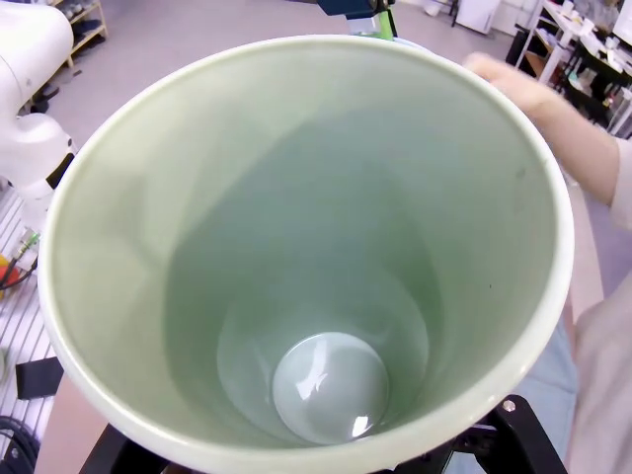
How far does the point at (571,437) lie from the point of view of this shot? Roughly 30.0cm from the viewpoint.
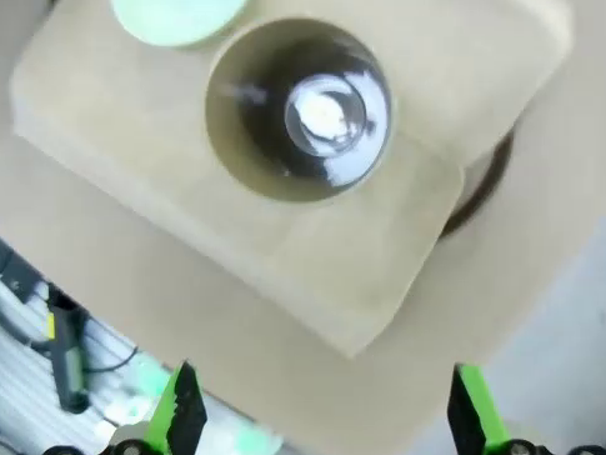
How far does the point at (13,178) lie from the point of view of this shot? Roughly 40.1cm from the viewpoint.
